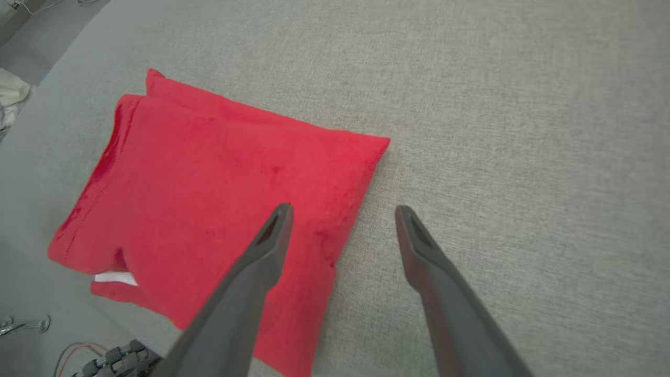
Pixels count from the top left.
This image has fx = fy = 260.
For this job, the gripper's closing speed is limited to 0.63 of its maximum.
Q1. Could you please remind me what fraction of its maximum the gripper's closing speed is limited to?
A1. The gripper's closing speed is limited to 0.63 of its maximum.

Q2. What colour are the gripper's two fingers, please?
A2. Dark grey

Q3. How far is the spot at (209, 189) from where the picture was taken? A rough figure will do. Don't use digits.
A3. seventeen centimetres

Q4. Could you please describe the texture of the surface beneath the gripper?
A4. Fine, woven-looking and slightly mottled

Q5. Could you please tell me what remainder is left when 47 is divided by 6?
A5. The remainder is 5.

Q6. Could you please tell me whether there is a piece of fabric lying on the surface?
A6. Yes, a piece of fabric is lying on the surface.

